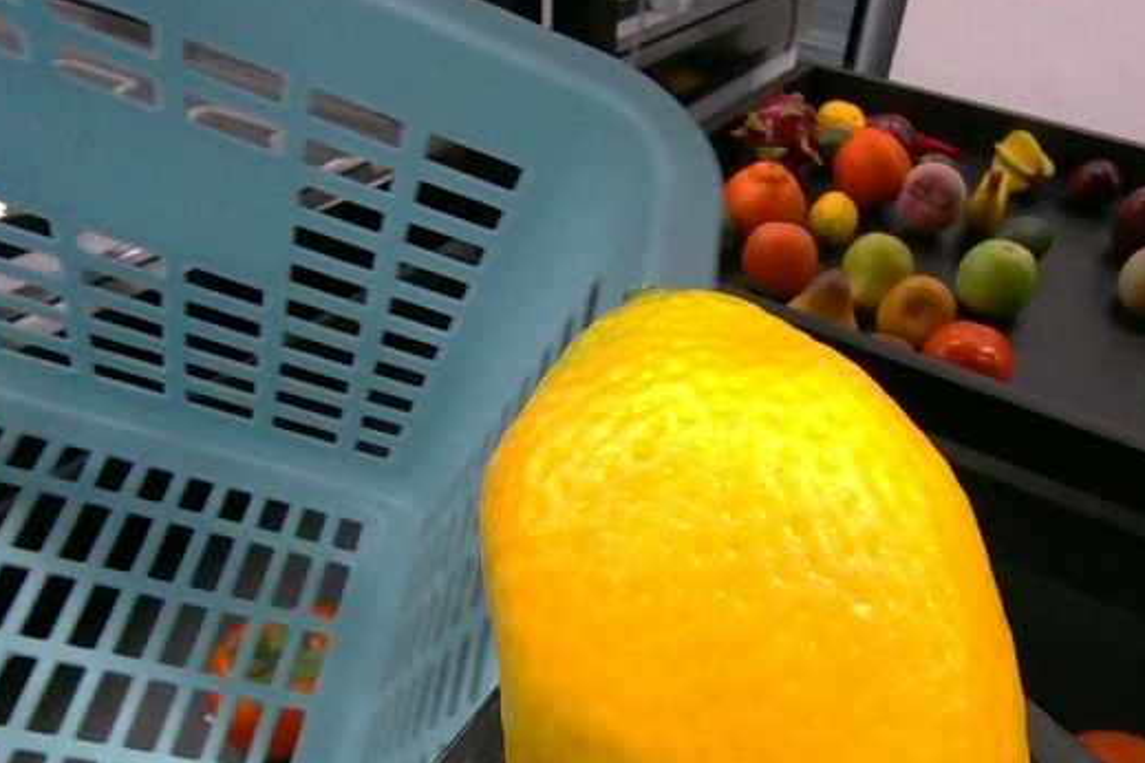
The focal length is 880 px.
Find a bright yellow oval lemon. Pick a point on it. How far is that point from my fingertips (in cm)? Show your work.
Where the fingertips would meet: pixel (746, 690), depth ≈ 10.0 cm
Bright yellow oval lemon: pixel (757, 662), depth ≈ 6.6 cm
Ahead = object depth − fingertip depth = 6.6 − 10.0 = -3.4 cm
Right of the fingertips ≈ -0.2 cm
Down from the fingertips ≈ -1.0 cm
Distance = √(ahead² + right² + down²) = √((-3.4)² + (-0.2)² + (-1.0)²) = 3.5 cm
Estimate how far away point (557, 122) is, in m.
0.228
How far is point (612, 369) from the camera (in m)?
0.080
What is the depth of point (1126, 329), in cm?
93.0
